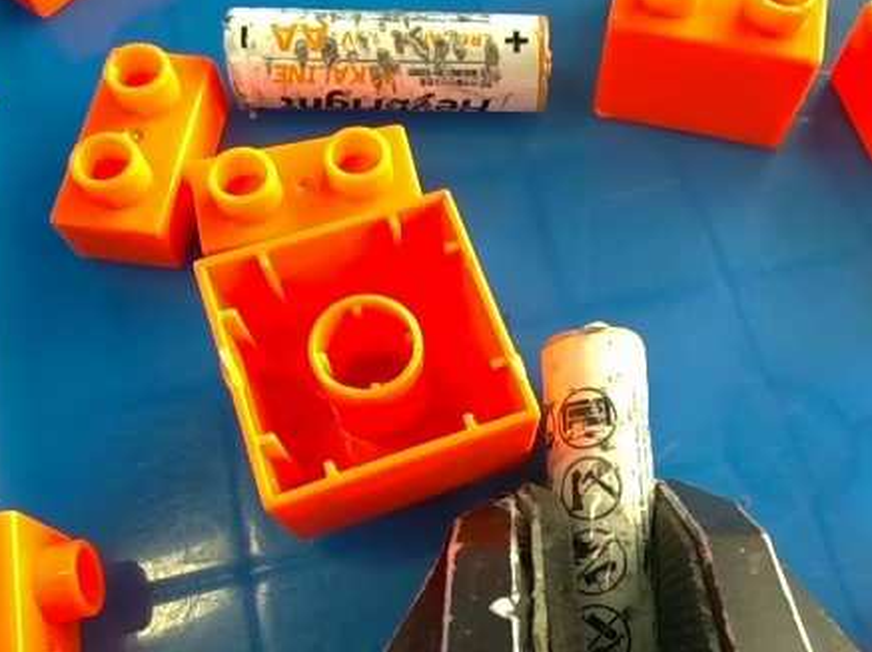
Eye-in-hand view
Input: Would pulling the silver-grey battery at 324,60 toward the orange brick at 713,36 mean dragging it to the left in the image?
Output: no
Input: With x counting up from the image's left edge, would assigning the silver-grey battery at 324,60's x to the orange brick at 713,36 by mistake give an x that is too small or too large?
Output: too small
